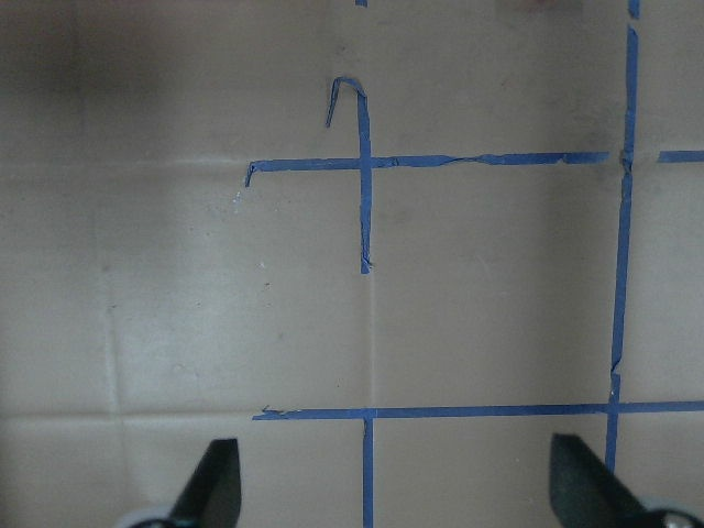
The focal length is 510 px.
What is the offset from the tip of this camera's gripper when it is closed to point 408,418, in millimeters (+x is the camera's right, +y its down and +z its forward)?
(42, 94, 342)

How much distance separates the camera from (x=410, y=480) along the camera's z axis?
0.511m

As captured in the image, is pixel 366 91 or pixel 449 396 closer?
pixel 366 91

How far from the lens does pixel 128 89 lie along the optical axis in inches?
18.01

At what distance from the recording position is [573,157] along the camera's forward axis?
1.522ft

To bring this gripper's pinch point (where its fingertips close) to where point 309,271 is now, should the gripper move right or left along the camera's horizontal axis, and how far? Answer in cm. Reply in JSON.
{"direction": "left", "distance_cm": 5.4}

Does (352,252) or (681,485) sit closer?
(352,252)

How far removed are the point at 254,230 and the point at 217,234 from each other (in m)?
0.035

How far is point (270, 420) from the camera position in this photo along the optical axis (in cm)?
50.3

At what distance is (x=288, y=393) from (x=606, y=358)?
309mm

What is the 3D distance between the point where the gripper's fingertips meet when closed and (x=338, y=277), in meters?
0.325

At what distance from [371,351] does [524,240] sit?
17.7 cm

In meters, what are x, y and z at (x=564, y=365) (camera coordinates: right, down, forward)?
(0.203, 0.098, 0.493)

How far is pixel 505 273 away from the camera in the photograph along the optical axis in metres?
0.480

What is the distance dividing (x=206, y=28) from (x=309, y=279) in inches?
9.51

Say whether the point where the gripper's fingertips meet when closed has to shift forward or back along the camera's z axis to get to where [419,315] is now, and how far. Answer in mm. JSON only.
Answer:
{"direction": "forward", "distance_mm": 326}

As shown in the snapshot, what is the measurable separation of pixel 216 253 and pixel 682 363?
458 mm

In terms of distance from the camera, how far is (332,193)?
47.0 centimetres

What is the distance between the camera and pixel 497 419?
50.1 cm

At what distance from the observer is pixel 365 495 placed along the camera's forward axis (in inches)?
20.24

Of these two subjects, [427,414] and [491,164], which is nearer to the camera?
[491,164]

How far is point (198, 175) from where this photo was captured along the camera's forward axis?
1.536 ft

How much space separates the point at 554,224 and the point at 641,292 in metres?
0.106

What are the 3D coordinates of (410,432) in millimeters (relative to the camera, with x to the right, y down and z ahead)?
(56, 166, 504)

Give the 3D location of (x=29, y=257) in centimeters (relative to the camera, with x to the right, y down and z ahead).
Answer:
(-30.6, -0.6, 48.0)
